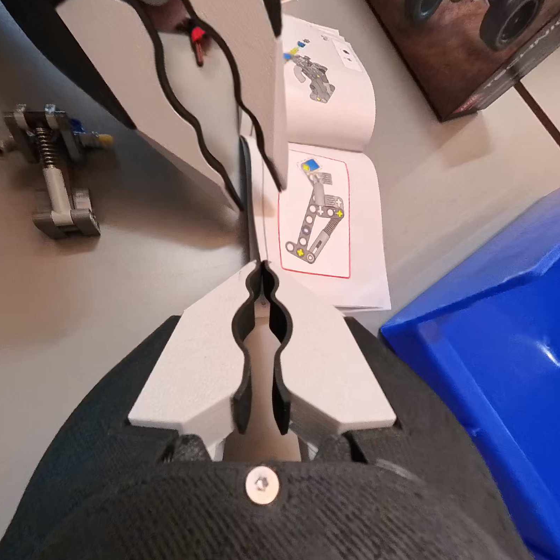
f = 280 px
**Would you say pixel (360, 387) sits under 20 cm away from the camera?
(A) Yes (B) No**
A

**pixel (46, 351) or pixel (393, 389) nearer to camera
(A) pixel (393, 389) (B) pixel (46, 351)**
A

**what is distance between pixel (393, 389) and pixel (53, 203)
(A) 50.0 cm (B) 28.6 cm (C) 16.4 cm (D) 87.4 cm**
C

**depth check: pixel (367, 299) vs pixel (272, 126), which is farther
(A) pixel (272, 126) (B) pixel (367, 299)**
B

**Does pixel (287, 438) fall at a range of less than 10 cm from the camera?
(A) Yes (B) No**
B

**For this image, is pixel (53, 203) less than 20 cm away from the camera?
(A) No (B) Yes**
B

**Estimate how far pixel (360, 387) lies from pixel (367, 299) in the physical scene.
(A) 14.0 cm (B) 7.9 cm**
A

